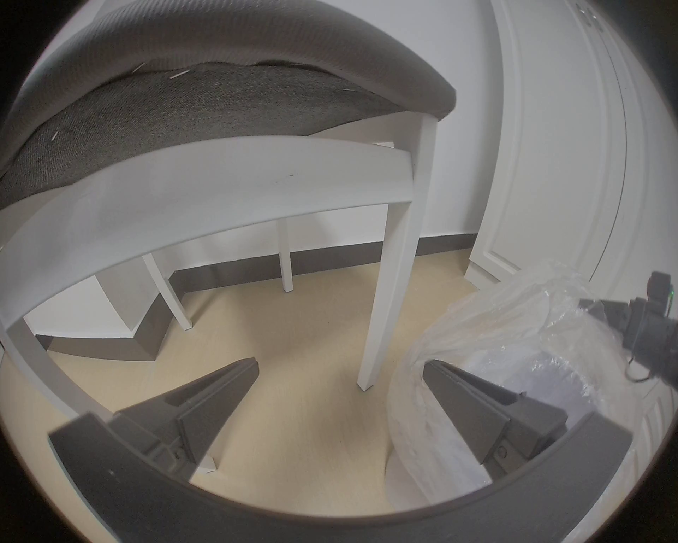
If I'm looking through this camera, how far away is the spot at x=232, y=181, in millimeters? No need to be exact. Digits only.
63
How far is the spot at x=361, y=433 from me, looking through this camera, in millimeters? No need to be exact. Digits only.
254
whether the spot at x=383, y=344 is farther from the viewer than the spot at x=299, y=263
no
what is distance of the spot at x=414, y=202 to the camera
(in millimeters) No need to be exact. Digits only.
134
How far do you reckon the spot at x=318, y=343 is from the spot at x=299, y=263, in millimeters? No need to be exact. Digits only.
304
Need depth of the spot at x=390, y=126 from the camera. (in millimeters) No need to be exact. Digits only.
118
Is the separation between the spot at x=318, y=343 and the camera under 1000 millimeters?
yes
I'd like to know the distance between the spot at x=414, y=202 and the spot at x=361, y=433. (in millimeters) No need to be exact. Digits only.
360
